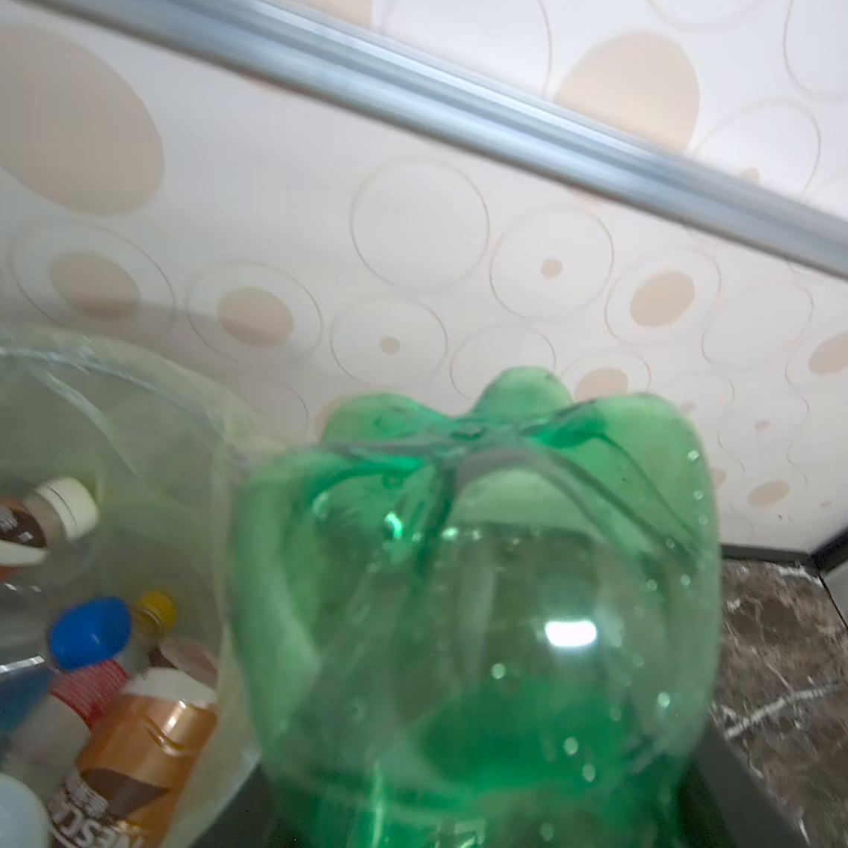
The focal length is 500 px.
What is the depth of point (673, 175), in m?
0.34
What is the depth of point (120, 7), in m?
0.25
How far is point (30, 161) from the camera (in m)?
0.32
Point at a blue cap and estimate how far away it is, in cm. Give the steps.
Pixel: (90, 634)
Edge pixels: (81, 604), (100, 661)
Size in pixels = sqrt((100 - 81)**2 + (661 - 604)**2) = 60 px
Real size ~ 3.1 cm
Depth = focal length * real size / size in pixels = 500 * 3.1 / 60 = 25.8 cm
